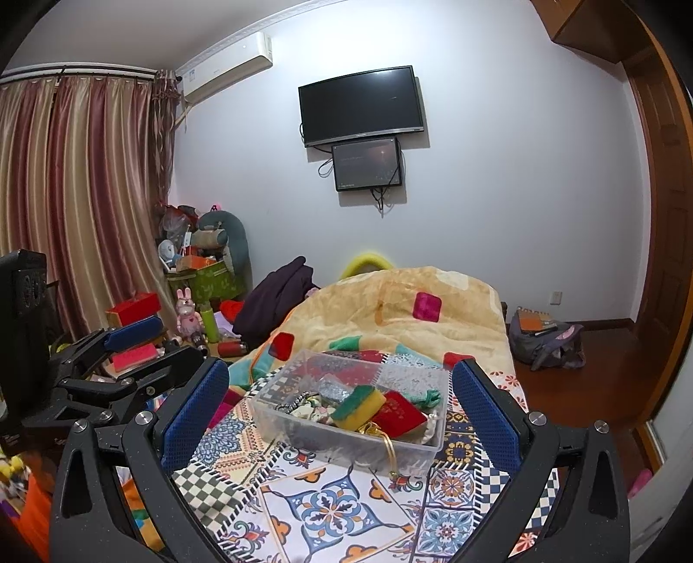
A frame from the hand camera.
### Measure how much further back pixel column 380, row 467 is relative to the patterned cloth at column 338, row 511. (in cm)
About 5.3 centimetres

### Range to pixel column 408, row 483, in cm?
About 26.9 centimetres

### Camera-to-pixel column 173, row 148 range, in cm?
About 187.3 centimetres

### Pixel column 170, row 406 or pixel column 202, row 158, which one's closer?
Pixel column 170, row 406

### Need depth of pixel column 453, row 93 from the camera. (in cm)
About 116.5 centimetres

### Compute the depth of pixel column 262, row 403 in camera coordinates. (in cm)
About 35.4 centimetres

